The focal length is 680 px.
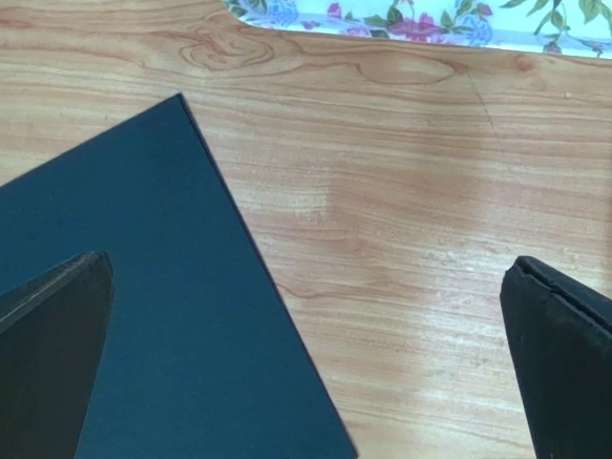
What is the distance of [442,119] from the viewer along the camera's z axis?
0.313m

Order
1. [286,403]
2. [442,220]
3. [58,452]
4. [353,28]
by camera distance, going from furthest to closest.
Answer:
[286,403] > [442,220] > [353,28] > [58,452]

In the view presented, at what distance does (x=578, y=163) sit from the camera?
30.7cm

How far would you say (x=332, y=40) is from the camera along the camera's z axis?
1.033ft

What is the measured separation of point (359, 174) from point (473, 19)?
88 millimetres

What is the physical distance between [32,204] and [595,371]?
309mm

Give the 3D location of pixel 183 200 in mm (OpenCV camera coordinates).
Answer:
(-61, -15, 335)

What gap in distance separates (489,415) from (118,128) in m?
0.229

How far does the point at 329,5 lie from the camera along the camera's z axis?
0.310 metres

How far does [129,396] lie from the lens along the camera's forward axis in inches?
13.87

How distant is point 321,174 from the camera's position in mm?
324

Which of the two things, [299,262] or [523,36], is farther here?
[299,262]

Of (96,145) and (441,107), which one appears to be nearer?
(441,107)

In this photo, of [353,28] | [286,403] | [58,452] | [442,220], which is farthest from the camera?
[286,403]

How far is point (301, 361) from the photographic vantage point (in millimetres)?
337

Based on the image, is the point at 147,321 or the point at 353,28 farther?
the point at 147,321

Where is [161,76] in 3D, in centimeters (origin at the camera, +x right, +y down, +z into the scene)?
(-7.1, -7.5, 32.8)

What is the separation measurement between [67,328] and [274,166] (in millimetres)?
209

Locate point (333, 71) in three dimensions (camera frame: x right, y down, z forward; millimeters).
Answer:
(13, -75, 317)

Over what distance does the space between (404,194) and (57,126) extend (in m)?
0.177

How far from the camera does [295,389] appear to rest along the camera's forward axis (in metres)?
0.340

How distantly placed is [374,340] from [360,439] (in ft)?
0.165

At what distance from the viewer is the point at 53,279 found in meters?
0.131
